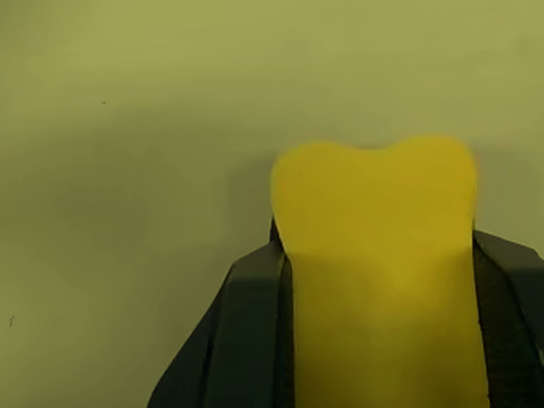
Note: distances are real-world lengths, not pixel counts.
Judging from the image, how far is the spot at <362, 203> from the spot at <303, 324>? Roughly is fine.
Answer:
About 2cm.
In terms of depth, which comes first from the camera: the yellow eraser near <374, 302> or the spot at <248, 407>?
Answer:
The spot at <248, 407>.
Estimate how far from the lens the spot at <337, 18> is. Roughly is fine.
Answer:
About 13cm.
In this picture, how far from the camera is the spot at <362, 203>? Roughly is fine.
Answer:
About 9cm.
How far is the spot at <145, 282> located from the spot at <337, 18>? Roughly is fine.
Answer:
About 7cm.
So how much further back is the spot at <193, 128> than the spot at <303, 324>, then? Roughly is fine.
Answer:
About 4cm.
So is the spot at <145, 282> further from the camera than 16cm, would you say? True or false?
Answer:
False.
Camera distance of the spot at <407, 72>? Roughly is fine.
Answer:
About 12cm.
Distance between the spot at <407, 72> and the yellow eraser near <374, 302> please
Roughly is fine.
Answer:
About 6cm.
